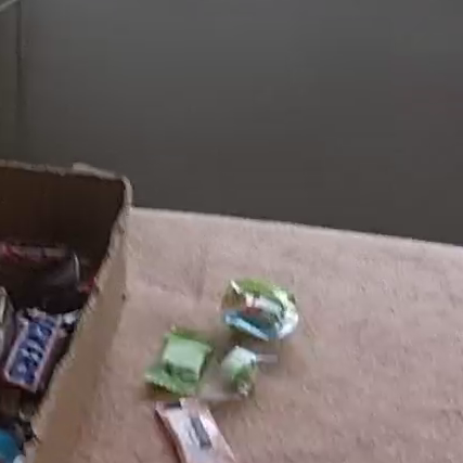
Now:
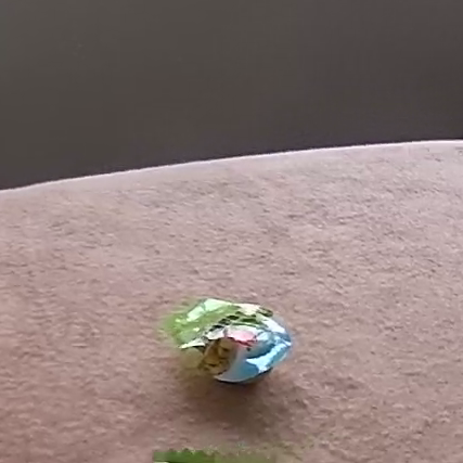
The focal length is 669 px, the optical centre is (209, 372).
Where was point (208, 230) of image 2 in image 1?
[404, 286]
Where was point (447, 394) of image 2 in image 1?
out of view
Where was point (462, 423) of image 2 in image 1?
out of view
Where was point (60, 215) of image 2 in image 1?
[290, 247]
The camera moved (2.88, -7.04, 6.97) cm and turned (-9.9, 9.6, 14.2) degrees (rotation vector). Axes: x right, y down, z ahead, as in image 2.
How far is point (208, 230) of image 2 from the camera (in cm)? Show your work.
In image 1: (404, 286)
Lens distortion: too large to triangulate
Depth by eye ≈ 32.1 cm
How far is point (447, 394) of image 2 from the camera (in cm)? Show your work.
In image 1: out of view, so can't triangulate
Depth by eye ≈ 25.7 cm
